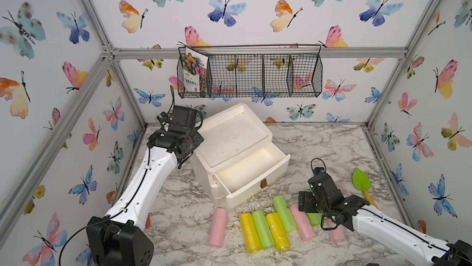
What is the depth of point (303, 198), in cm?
79.5
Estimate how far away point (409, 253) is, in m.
0.476
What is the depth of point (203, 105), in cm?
119.0
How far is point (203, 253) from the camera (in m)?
0.837
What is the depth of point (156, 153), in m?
0.530
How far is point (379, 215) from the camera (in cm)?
55.0
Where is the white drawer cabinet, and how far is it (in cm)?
(236, 152), 81.2 cm
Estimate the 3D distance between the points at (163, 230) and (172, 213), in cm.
6.9
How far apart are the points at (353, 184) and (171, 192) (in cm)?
76.5
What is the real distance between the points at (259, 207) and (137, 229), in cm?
58.9
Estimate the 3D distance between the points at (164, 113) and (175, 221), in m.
0.427
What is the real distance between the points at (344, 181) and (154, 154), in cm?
80.8
